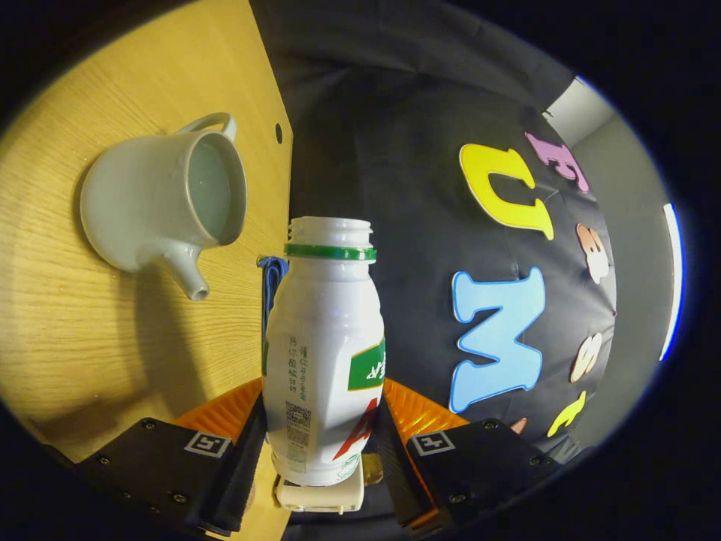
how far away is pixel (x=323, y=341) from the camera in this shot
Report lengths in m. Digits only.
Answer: 0.080
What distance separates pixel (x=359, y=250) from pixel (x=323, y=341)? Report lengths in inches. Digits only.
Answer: 1.6
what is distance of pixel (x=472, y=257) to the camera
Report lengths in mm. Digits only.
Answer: 486
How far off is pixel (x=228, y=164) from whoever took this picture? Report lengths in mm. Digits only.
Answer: 98
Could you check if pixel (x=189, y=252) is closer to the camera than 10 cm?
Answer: yep
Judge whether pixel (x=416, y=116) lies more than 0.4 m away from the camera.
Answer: yep
